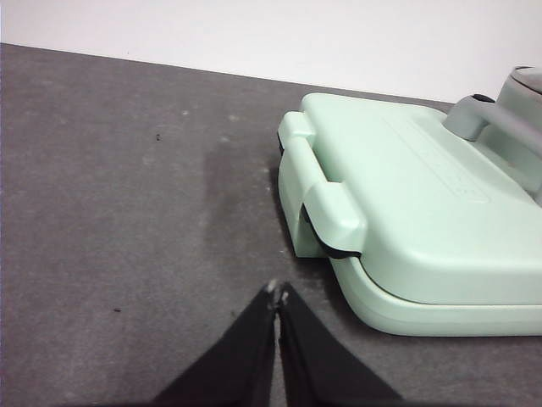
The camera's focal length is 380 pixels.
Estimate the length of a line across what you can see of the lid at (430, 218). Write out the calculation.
Real size ≈ 24.7 cm
Endpoints: (304, 97), (520, 303)
Size in pixels = √((520 - 304)² + (303 - 97)²) = 298 px
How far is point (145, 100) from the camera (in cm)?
51.9
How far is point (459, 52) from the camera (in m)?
0.735
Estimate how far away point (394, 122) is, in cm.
36.0
